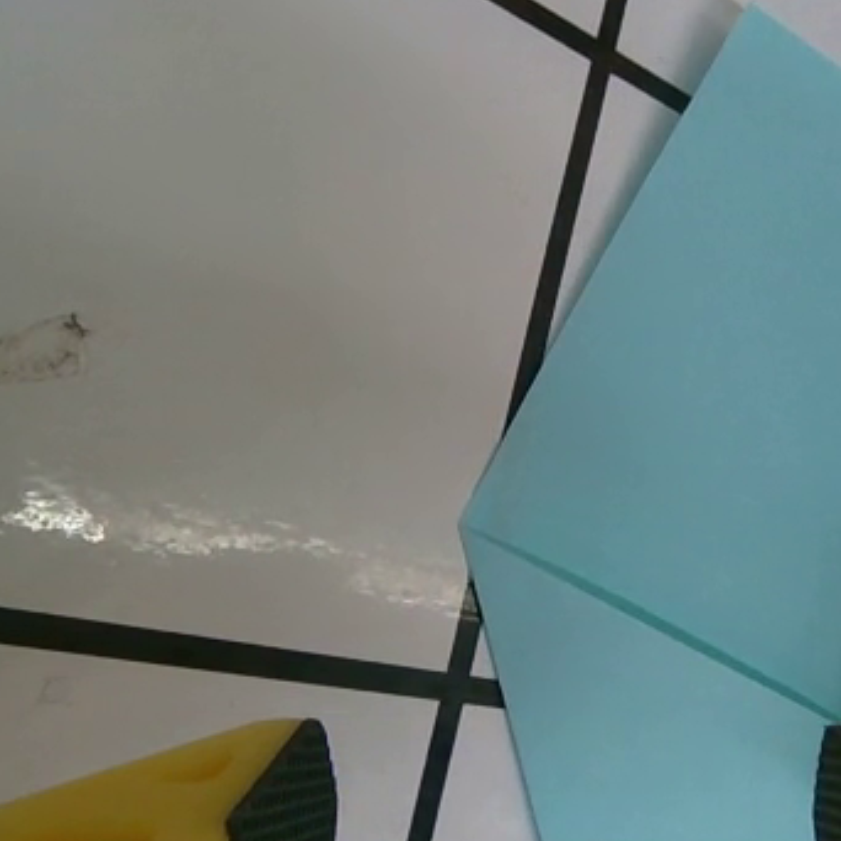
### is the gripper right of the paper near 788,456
Nope

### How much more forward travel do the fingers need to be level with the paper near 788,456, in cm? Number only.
8.5

